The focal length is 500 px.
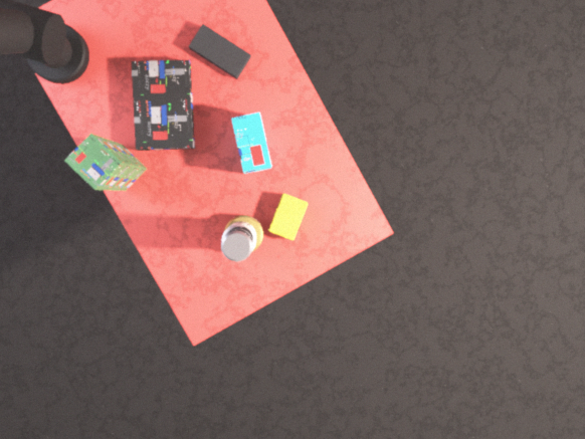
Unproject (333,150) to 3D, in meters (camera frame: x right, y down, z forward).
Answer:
(0.091, -0.156, 1.137)

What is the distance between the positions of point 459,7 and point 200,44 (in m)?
1.151

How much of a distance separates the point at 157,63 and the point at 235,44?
0.580 ft

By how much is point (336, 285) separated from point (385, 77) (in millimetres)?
770

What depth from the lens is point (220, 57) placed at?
1090 mm

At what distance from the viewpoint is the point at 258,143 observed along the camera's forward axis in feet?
3.445

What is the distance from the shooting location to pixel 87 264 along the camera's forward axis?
1.783 meters

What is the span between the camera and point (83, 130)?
1102mm

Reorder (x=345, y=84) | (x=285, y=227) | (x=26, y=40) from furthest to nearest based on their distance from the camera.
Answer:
(x=345, y=84) → (x=285, y=227) → (x=26, y=40)

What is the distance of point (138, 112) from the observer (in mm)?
1076

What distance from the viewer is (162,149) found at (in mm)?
1095

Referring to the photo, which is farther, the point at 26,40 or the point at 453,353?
the point at 453,353

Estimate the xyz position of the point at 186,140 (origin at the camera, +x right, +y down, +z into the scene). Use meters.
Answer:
(-0.229, -0.172, 1.085)

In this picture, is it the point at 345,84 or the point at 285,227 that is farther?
the point at 345,84

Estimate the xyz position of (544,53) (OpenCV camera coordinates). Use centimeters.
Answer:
(91.2, -60.1, 184.7)

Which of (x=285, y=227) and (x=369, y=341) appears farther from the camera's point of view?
(x=369, y=341)

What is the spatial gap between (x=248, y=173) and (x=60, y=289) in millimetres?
1042

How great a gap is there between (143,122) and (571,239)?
1.597 m

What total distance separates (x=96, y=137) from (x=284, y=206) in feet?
1.342

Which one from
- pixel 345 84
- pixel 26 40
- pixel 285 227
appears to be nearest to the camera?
pixel 26 40

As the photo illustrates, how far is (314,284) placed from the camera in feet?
6.020

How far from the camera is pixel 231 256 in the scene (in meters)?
0.843

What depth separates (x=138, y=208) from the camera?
1.117 meters
